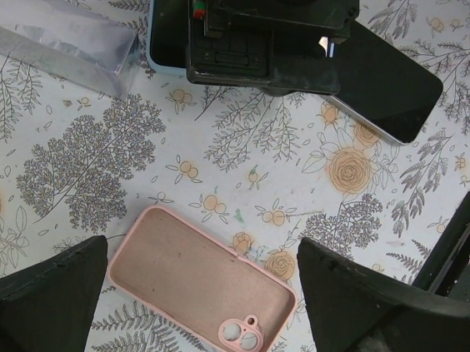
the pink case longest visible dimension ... 15.3 cm
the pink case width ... 7.6 cm
